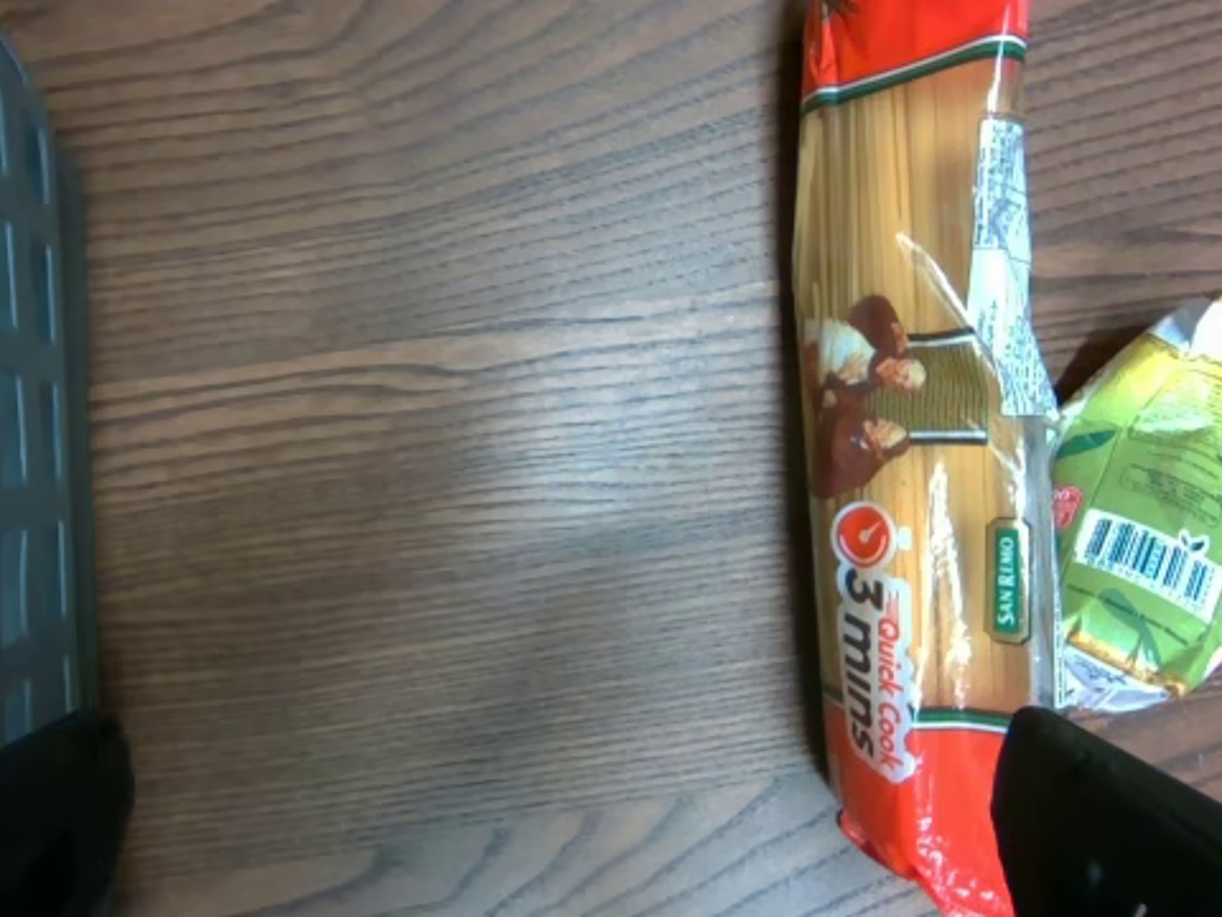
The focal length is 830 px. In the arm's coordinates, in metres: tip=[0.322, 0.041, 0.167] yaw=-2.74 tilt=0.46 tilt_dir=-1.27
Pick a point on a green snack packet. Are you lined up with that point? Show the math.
Green snack packet: at (1202, 457)
Where the gripper would land: (517, 567)
Error right in the picture ≈ 0.194 m
Error up in the picture ≈ 0.038 m
Picture right, in the arm's axes = (cos(yaw), sin(yaw)) = (cos(-2.74), sin(-2.74)) = (-0.920, -0.391)
Picture up, in the arm's axes = (-sin(yaw), cos(yaw)) = (0.391, -0.920)
Move = error right × picture right + error up × picture up = 0.194 × (-0.920, -0.391) + 0.038 × (0.391, -0.920) = (-0.164, -0.111) m
New position = tip + move = (0.322, 0.041) + (-0.164, -0.111) = (0.158, -0.070) m
Length of the move = √((-0.164)² + (-0.111)²) = 0.198 m
Lined up (within 0.02 m)? 0.198 ≥ 0.02, so no
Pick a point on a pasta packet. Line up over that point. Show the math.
Pasta packet: at (927, 385)
Where the gripper would land: (517, 567)
Error right in the picture ≈ 0.109 m
Error up in the picture ≈ 0.056 m
Picture right, in the arm's axes = (cos(yaw), sin(yaw)) = (cos(-2.74), sin(-2.74)) = (-0.920, -0.391)
Picture up, in the arm's axes = (-sin(yaw), cos(yaw)) = (0.391, -0.920)
Move = error right × picture right + error up × picture up = 0.109 × (-0.920, -0.391) + 0.056 × (0.391, -0.920) = (-0.078, -0.094) m
New position = tip + move = (0.322, 0.041) + (-0.078, -0.094) = (0.244, -0.053) m
Length of the move = √((-0.078)² + (-0.094)²) = 0.122 m
Lined up before the move (within 0.02 m)? 0.122 ≥ 0.02, so no
